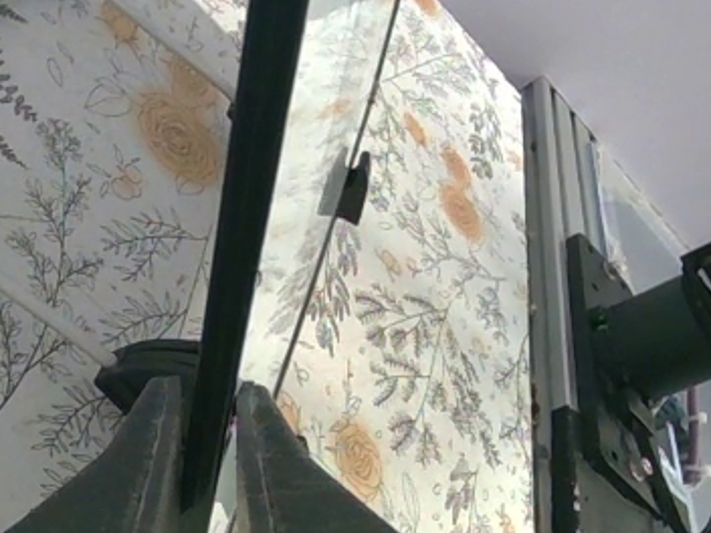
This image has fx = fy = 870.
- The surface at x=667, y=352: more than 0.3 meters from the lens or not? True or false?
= True.
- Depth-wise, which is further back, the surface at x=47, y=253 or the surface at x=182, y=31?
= surface at x=182, y=31
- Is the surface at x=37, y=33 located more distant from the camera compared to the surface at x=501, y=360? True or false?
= False.
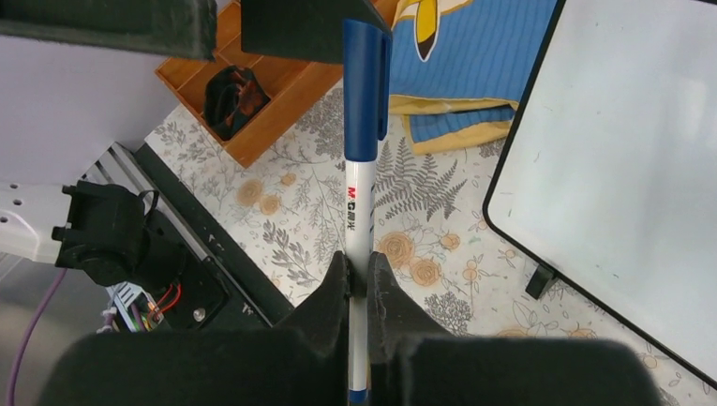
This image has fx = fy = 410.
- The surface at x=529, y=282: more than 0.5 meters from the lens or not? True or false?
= False.
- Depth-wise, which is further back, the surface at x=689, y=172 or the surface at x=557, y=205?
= surface at x=557, y=205
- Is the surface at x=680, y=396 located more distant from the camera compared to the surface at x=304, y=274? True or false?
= False.
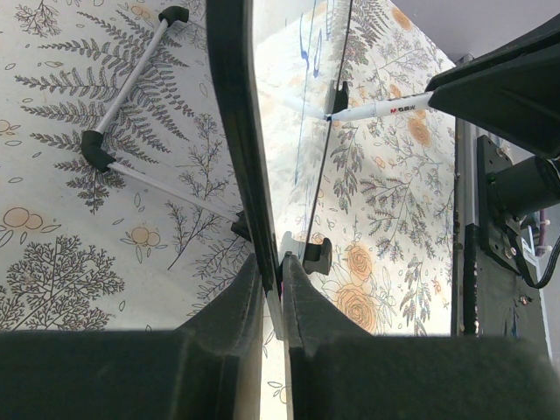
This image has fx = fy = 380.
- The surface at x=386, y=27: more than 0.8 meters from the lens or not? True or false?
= False.
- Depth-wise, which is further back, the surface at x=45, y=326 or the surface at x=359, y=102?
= surface at x=359, y=102
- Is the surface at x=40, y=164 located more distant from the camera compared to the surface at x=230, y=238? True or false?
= False.
